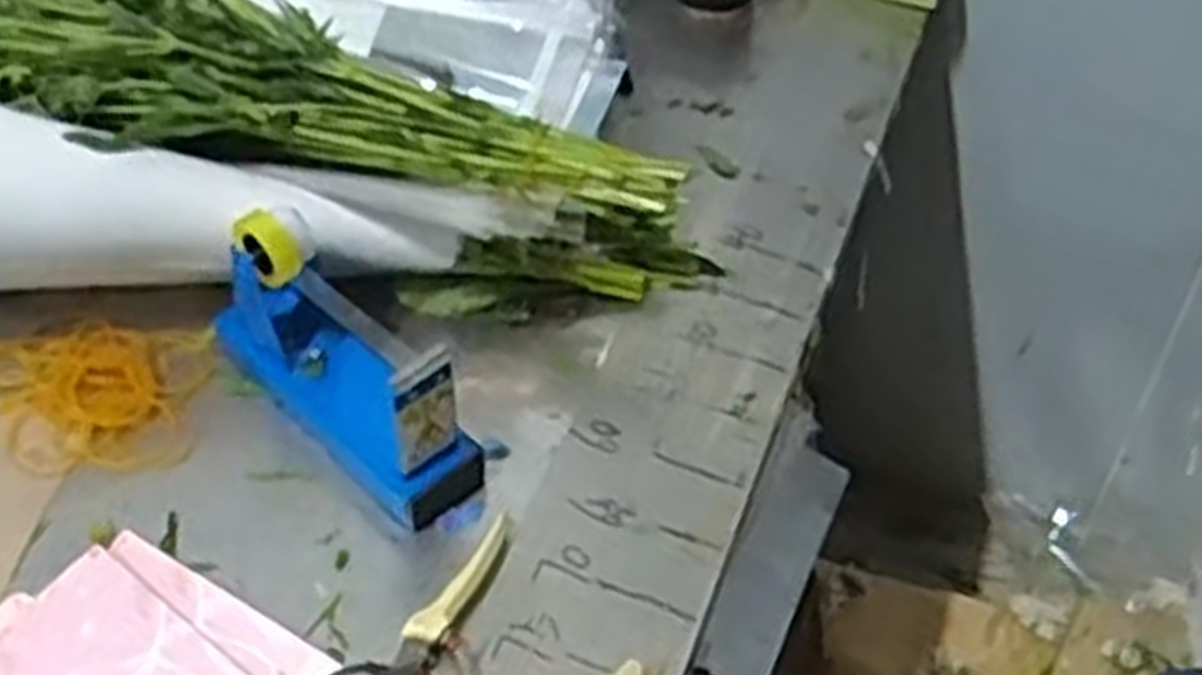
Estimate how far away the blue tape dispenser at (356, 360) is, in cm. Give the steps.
Endpoints: (233, 239), (484, 486)
Physical span ≈ 21.0 cm
Apparent span = √((484 − 233)² + (486 − 239)²) = 352 px
Focal length ≈ 1350 px
Depth = focal length × physical span ÷ apparent span = 1350 × 21.0 ÷ 352 = 80.5 cm
